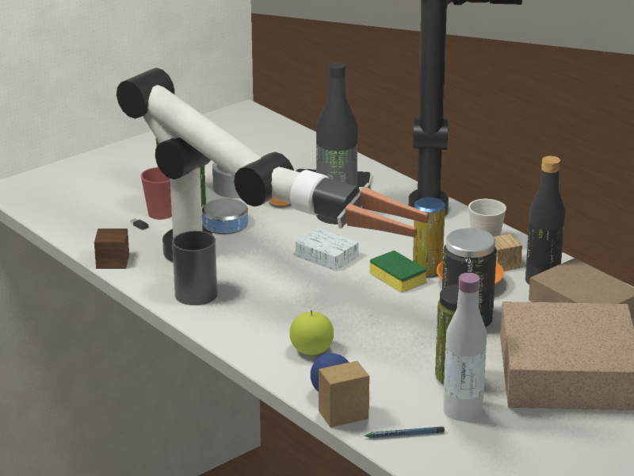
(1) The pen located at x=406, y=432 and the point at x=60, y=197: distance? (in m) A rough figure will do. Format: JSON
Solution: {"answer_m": 1.0}
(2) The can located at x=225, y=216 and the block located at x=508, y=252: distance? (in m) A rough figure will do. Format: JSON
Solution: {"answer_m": 0.5}
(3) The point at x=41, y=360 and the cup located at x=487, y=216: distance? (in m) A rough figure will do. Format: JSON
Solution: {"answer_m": 1.1}
